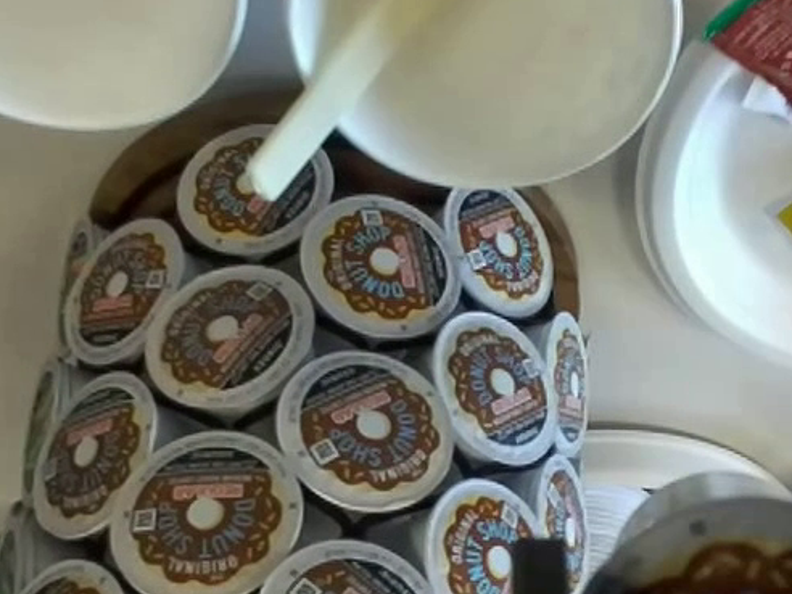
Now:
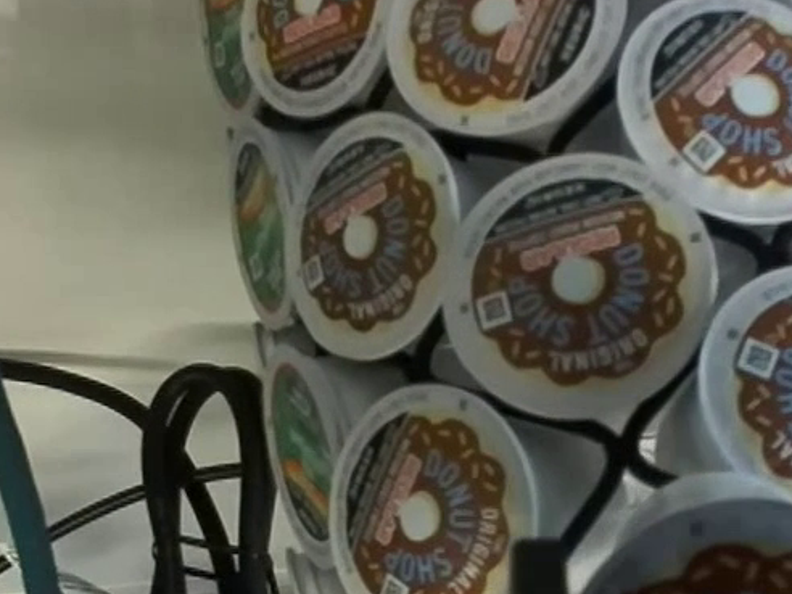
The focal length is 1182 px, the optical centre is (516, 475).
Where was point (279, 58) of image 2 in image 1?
[86, 319]
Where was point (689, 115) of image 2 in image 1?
[322, 426]
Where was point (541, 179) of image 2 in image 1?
[207, 442]
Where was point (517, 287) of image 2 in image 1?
[164, 508]
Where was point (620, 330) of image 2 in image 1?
[221, 553]
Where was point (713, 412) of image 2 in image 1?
out of view
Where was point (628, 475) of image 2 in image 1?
out of view
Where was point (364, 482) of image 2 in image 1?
out of view
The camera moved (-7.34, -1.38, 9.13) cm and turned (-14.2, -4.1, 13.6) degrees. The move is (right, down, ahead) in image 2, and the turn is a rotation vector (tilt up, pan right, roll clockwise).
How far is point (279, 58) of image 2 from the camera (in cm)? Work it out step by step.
In image 1: (86, 319)
Lens distortion: small
Without the rotation = (86, 319) rotated by (14.2, 4.1, -13.6) degrees = (98, 117)
Shift in x = 98 - 279 = -181 px
Pixels from centre = 98 - 516 = -418 px
Depth = (focal length · move right - pixels from centre · move ahead) / shift = (1182 · (-7.34) - (-418) · 9.13) / (-181) = (-8675.88 - (-3816.34)) / (-181) = -4859.54 / (-181) = 26.8 cm
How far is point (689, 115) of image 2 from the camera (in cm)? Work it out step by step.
In image 1: (322, 426)
Lens distortion: small
Without the rotation = (322, 426) rotated by (14.2, 4.1, -13.6) degrees = (360, 167)
Shift in x = 360 - 689 = -329 px
Pixels from centre = 360 - 516 = -156 px
Depth = (focal length · move right - pixels from centre · move ahead) / shift = (1182 · (-7.34) - (-156) · 9.13) / (-329) = (-8675.88 - (-1424.28)) / (-329) = -7251.6 / (-329) = 22.0 cm
